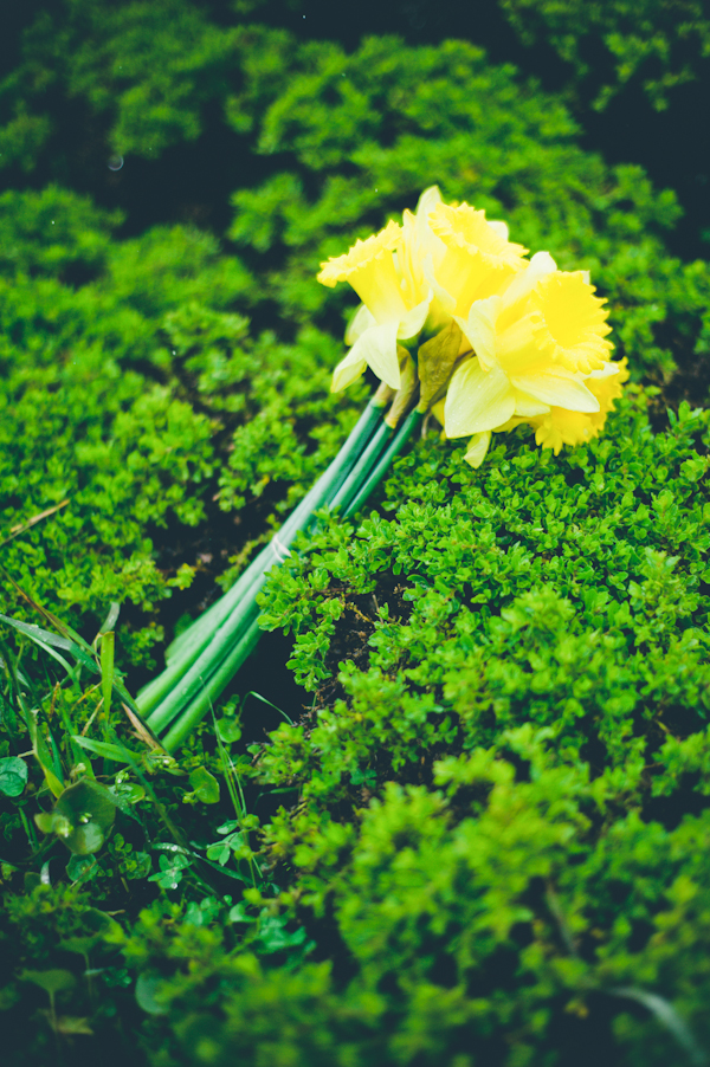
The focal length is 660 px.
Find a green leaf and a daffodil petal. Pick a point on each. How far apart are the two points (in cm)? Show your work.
Green leaf: at (81, 816), depth ≈ 26.9 cm
Daffodil petal: at (556, 390), depth ≈ 27.2 cm
Offset in the image plane ≈ 26.2 cm
Depth offset = 27.2 − 26.9 = 0.3 cm
Straight-line distance = √(offset in the image plane² + depth offset²) = √(26.2² + 0.3²) = 26.2 cm
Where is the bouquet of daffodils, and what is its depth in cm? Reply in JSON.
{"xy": [427, 367], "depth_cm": 28.5}
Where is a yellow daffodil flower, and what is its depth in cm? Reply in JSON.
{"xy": [528, 351], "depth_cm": 26.5}
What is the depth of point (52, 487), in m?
0.363
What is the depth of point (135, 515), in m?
0.360
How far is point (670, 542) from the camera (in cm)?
28.6
